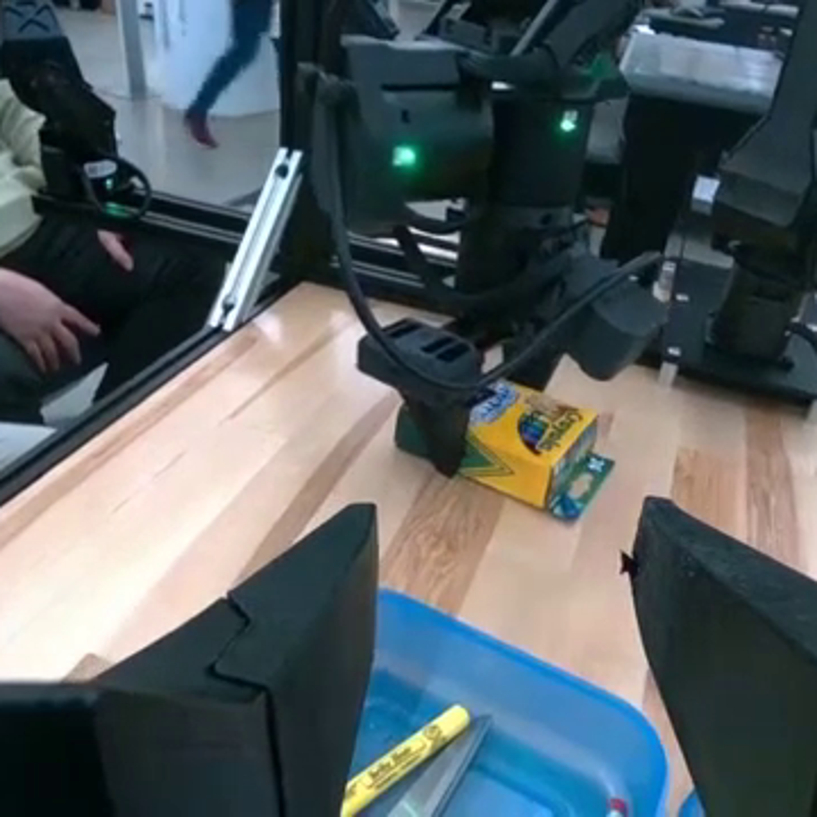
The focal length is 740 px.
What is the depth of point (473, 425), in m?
0.408
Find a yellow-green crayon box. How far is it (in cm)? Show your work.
Position in the image: (532, 457)
Edge pixels: (520, 501), (555, 400)
Size in the image = √((555 − 520)² + (501 − 400)²) = 107 px
Real size ≈ 6.2 cm
Depth = focal length × real size / size in the image = 740 × 6.2 / 107 = 42.9 cm
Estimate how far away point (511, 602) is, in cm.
35.0
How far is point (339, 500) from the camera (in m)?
0.398
